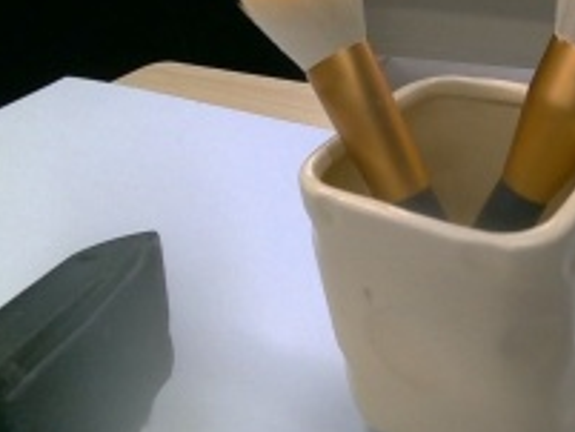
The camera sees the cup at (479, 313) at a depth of 14.8 cm.
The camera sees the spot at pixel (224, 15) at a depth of 145.0 cm.
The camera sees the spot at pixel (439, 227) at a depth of 14.4 cm.
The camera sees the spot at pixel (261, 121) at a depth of 47.6 cm.
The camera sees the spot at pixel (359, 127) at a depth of 17.9 cm.
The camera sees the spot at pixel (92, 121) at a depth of 53.9 cm.
